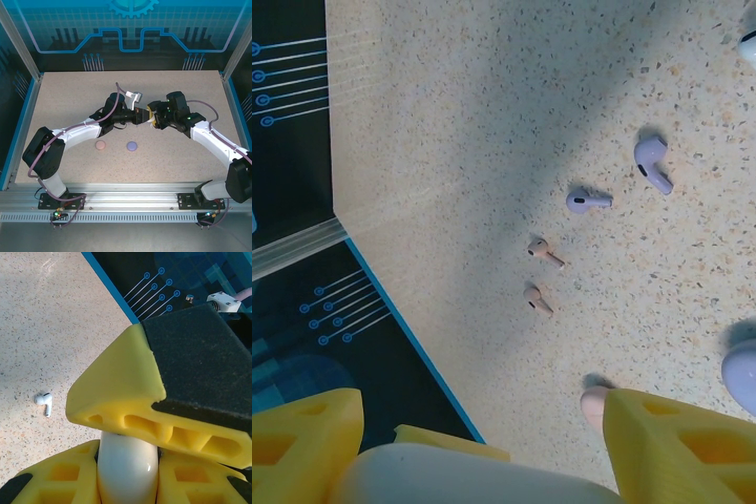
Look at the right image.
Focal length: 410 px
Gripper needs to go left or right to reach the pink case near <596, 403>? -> right
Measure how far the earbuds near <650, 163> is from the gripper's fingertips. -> approximately 0.178 m
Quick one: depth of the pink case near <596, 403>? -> approximately 0.346 m
